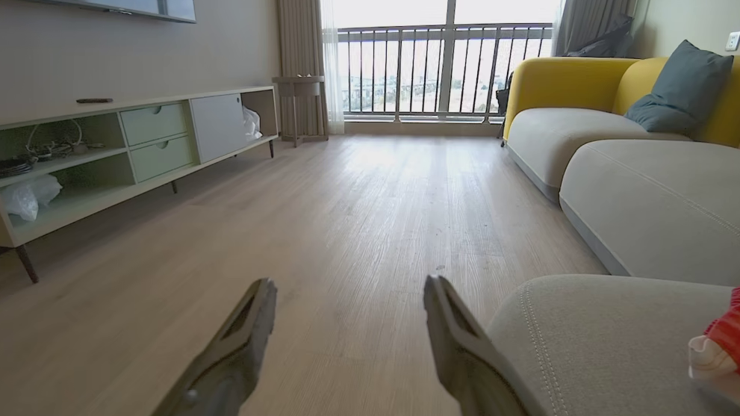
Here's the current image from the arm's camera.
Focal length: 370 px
Q: Give me the depth of the seat at column 602, row 363. In centimeters, please. Round it.
A: 34 centimeters
Q: Work out how far the balcony door at column 444, row 48 is from the seat at column 602, row 363. In centimeters, please. Round it.
A: 357 centimeters
Q: What is the distance between the camera and the balcony door at column 444, row 48 in centimeters? Round it.
A: 350 centimeters
